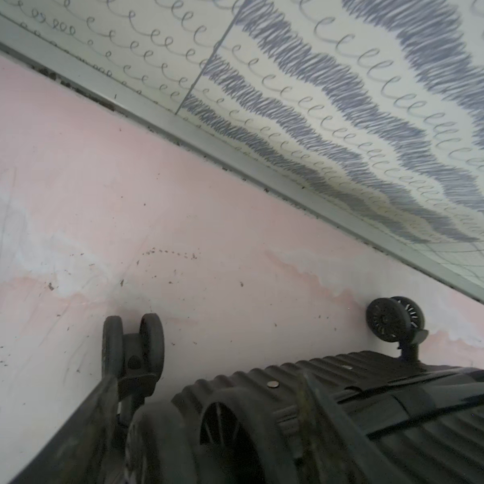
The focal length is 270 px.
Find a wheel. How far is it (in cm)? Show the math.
Position in the image: (388, 320)
Edges: (388, 298), (388, 341)
Apparent size = 341 − 298 = 43 px
True size ≈ 5.1 cm
Distance from the camera = focal length × true size ÷ apparent size = 270 × 5.1 ÷ 43 = 32.0 cm
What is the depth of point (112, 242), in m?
0.25
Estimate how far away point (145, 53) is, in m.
0.22
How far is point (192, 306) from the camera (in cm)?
27.4
